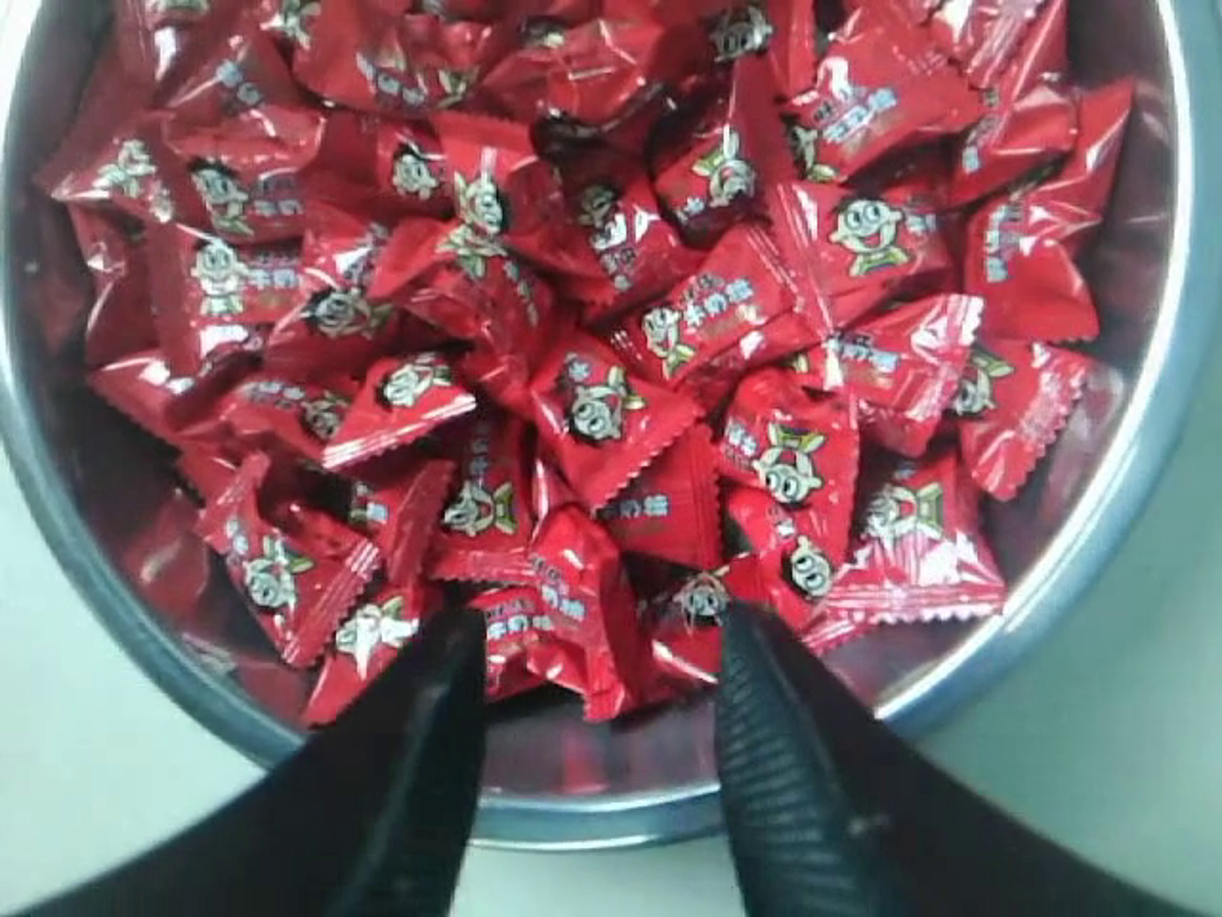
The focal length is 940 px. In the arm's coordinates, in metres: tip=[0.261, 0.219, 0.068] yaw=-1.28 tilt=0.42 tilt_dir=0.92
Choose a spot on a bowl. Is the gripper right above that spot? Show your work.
Bowl: pixel (569, 784)
Spot straight below the gripper: (686, 574)
Gap right in the picture ≈ -0.015 m
Gap up in the picture ≈ -0.032 m
Picture right, in the arm's axes = (cos(yaw), sin(yaw)) = (cos(-1.28), sin(-1.28)) = (0.287, -0.958)
Picture up, in the arm's axes = (-sin(yaw), cos(yaw)) = (0.958, 0.287)
Move = gap right · picture right + gap up · picture up = -0.015 · (0.287, -0.958) + (-0.032) · (0.958, 0.287) = (-0.035, 0.005) m
New position = tip + move = (0.261, 0.219) + (-0.035, 0.005) = (0.226, 0.224) m
Length of the move = √((-0.035)² + 0.005²) = 0.035 m
Lined up (within 0.02 m)? 0.035 ≥ 0.02, so no
